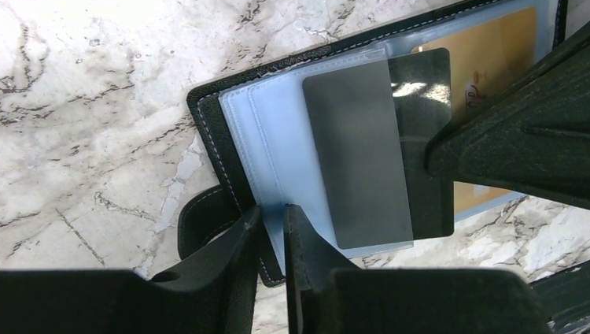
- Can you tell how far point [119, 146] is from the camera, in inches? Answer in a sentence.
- From the viewpoint of this photo, point [119, 146] is 5.1 in away.
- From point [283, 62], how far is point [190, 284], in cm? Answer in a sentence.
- Measured in 3D, the distance from point [283, 62] to point [190, 284] is 9.2 cm.
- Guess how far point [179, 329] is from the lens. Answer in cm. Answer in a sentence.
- The distance from the camera to point [179, 329] is 4.7 cm.
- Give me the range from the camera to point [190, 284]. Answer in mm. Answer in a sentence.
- Point [190, 284] has a depth from the camera of 65 mm.
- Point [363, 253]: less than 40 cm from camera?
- yes
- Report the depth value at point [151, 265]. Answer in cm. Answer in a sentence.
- From the viewpoint of this photo, point [151, 265] is 15.4 cm away.
